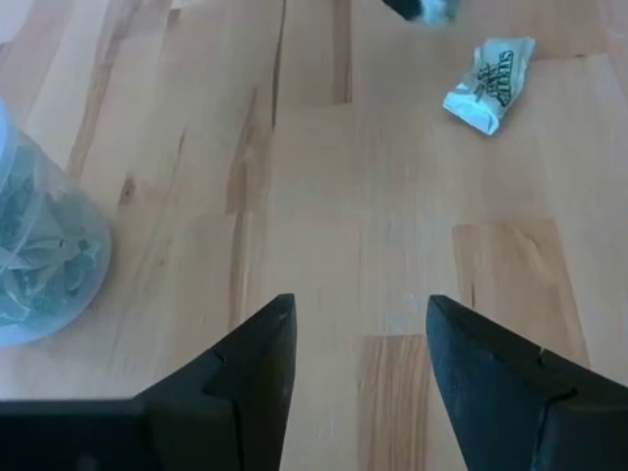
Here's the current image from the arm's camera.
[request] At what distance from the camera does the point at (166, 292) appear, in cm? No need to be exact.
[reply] 21 cm
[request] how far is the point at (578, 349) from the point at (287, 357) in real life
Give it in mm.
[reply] 126 mm
